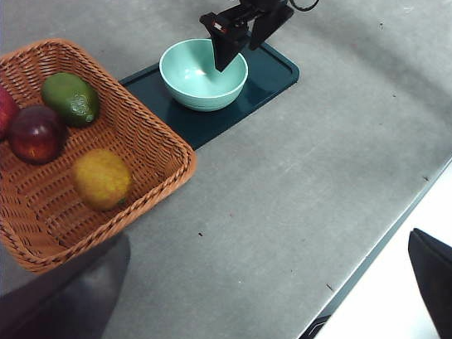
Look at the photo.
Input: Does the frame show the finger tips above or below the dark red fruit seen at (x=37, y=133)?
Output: below
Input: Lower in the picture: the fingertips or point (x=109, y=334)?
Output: point (x=109, y=334)
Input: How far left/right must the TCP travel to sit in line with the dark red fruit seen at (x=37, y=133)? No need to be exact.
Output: left 0.26 meters
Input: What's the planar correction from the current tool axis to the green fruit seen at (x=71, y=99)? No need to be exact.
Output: left 0.24 meters, down 0.03 meters
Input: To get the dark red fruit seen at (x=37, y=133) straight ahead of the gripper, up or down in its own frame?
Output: down
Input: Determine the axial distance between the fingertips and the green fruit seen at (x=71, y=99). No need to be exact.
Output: 0.34 meters
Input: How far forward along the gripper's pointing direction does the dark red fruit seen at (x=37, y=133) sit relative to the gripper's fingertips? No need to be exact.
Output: 0.29 meters
